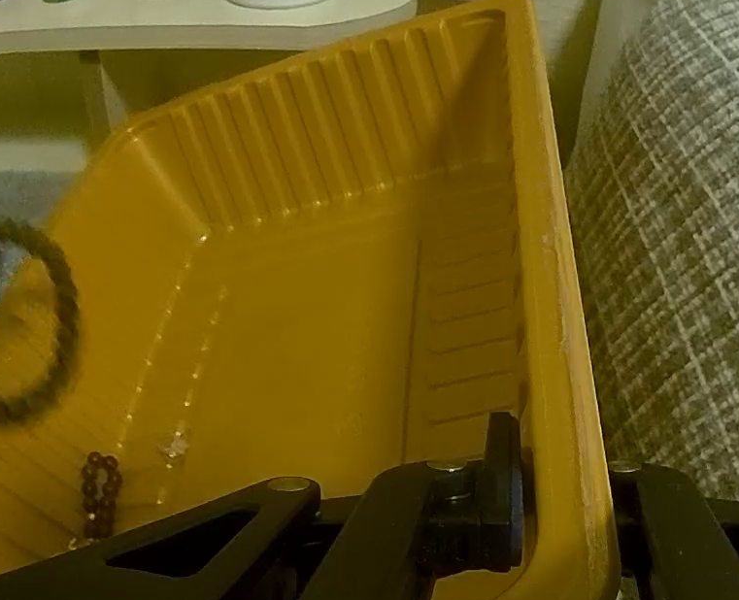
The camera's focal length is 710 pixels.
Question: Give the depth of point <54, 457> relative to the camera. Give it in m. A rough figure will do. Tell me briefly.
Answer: 0.23 m from the camera.

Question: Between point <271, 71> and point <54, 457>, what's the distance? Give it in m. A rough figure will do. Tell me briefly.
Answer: Best guess: 0.19 m.

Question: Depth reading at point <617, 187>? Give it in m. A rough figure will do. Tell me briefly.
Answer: Maybe 0.28 m.

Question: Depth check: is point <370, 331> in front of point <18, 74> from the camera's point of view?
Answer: yes

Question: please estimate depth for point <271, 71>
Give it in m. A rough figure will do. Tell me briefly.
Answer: About 0.31 m.

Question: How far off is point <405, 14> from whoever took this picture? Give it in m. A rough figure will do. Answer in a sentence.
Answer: It's roughly 0.35 m from the lens.

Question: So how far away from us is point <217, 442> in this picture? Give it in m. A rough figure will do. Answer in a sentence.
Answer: Point <217, 442> sits about 0.25 m away.

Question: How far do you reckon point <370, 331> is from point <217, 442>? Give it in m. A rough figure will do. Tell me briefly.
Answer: Looks like 0.07 m.

